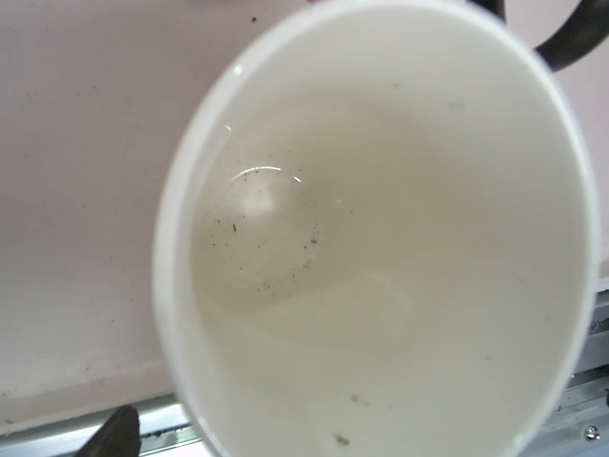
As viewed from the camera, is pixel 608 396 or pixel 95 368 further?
pixel 608 396

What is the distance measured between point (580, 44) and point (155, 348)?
175 millimetres

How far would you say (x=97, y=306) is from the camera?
13.1 centimetres

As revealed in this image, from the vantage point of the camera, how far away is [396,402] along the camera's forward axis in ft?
0.271

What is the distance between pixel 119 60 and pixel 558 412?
308mm

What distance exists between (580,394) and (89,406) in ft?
0.945

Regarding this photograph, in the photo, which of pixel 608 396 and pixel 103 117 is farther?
pixel 608 396

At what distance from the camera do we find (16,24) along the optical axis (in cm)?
11.4

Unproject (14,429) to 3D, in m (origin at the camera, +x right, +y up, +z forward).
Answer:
(-0.106, -0.069, 0.113)

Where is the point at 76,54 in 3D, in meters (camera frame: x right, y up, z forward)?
(-0.087, 0.062, 0.122)

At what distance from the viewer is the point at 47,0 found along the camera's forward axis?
118mm

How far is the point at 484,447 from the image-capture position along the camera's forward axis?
71mm

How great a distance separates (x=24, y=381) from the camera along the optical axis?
0.404ft

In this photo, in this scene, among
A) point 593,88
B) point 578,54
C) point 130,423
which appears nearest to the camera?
point 130,423

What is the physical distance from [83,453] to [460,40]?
4.20 inches

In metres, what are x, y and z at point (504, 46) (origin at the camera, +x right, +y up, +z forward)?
(0.034, 0.029, 0.064)

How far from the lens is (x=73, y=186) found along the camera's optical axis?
12.5cm

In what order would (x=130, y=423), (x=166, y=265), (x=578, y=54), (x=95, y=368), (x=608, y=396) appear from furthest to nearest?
(x=608, y=396)
(x=95, y=368)
(x=578, y=54)
(x=130, y=423)
(x=166, y=265)

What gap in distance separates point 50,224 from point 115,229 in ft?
0.077

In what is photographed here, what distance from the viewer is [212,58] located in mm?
141

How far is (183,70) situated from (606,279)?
0.822 ft

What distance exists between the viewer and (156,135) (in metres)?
0.135

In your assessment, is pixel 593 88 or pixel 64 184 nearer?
pixel 64 184
